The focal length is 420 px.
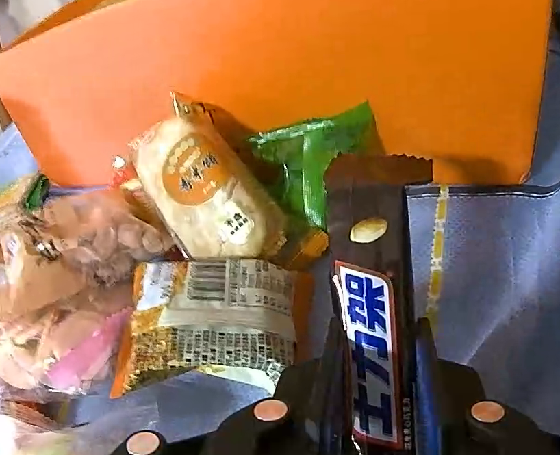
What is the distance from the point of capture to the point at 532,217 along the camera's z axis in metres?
0.169

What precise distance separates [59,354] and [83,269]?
0.036m

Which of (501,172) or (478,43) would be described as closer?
(478,43)

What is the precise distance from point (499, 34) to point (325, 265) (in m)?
0.120

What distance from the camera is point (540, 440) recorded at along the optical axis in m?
0.059

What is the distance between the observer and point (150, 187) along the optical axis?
18.3cm

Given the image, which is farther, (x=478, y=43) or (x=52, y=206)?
(x=52, y=206)

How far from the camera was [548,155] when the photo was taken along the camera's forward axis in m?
0.191

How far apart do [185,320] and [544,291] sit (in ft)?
0.456

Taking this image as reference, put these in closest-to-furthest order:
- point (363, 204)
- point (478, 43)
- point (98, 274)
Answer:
point (363, 204), point (478, 43), point (98, 274)

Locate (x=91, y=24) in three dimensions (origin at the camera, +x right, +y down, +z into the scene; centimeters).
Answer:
(-9.8, -9.6, 17.7)

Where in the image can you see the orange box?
(276, 67)

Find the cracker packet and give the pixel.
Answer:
[9, 204]

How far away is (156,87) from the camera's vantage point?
19.7 cm

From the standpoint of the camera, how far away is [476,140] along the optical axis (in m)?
0.172

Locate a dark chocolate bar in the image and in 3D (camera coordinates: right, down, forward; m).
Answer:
[375, 306], at (0.023, 0.020, 0.101)

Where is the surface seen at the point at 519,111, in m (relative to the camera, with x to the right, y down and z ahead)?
(0.100, -0.050, 0.154)

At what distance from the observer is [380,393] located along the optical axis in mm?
101

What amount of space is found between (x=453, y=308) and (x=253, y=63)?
0.132 meters

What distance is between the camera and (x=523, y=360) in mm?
129
